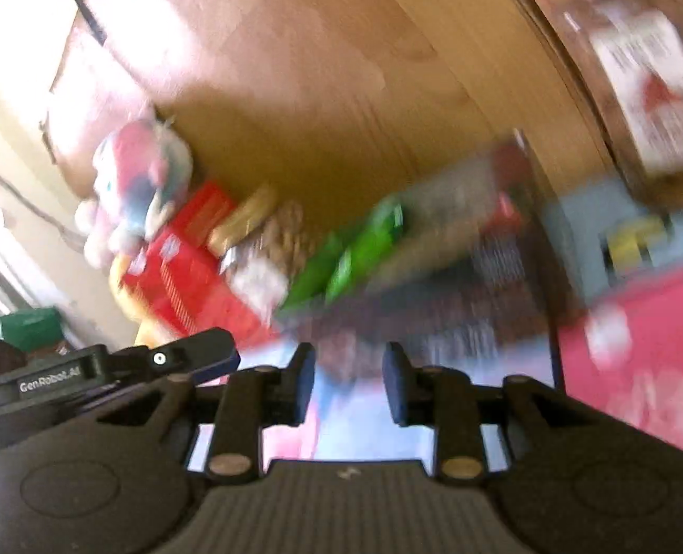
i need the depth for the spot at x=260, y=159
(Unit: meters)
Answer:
Around 0.456 m.
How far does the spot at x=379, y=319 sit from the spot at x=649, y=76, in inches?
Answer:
Around 8.9 in.
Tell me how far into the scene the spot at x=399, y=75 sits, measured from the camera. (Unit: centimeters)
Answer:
Around 33.0 cm.
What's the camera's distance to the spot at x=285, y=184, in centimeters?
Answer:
Around 46.9 cm.
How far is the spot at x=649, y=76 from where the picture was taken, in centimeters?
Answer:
Around 15.3 cm.
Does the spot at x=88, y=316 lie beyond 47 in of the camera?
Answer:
Nope.
